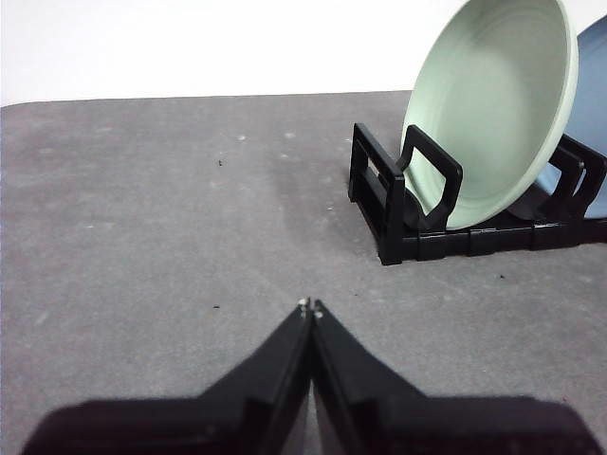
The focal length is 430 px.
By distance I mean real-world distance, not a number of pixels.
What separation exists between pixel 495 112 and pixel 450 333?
0.628ft

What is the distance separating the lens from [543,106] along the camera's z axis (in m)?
0.301

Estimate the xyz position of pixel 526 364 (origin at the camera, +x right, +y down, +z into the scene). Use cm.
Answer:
(12.9, 8.2, 25.9)

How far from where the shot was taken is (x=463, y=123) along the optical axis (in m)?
0.394

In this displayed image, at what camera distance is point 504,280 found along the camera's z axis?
32.6 cm

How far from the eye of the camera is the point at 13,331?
0.880 ft

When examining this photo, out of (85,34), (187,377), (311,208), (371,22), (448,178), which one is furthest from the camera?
(371,22)

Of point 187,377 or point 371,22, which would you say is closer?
point 187,377

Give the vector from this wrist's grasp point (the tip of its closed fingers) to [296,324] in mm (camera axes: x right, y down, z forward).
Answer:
(-4, -2, -22)

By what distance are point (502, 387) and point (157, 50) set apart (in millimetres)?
645

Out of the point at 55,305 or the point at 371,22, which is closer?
the point at 55,305

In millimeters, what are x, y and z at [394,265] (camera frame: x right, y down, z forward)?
(65, 30, 338)

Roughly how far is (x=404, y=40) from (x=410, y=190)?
16.95 inches

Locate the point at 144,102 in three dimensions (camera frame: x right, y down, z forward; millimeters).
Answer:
(-254, -192, 663)

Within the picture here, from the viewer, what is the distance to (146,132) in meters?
0.561

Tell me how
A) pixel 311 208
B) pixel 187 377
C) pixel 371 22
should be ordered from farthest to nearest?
pixel 371 22 → pixel 311 208 → pixel 187 377

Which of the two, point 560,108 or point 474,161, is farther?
point 474,161

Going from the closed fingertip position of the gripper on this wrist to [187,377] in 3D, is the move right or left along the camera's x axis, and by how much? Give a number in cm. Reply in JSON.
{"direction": "left", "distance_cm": 7.0}

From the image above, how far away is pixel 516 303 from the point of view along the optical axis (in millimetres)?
304

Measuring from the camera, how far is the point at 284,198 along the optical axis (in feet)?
1.384

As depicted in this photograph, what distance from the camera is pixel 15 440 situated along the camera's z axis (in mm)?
211

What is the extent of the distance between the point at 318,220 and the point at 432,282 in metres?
0.119

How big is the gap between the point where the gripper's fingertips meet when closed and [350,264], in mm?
207

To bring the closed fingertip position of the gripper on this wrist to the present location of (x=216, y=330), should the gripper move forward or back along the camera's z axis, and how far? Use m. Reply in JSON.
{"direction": "forward", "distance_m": 0.142}

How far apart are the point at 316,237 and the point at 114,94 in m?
0.488

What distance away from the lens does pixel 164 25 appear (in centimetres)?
64.3

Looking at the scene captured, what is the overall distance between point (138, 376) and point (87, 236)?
0.162 metres
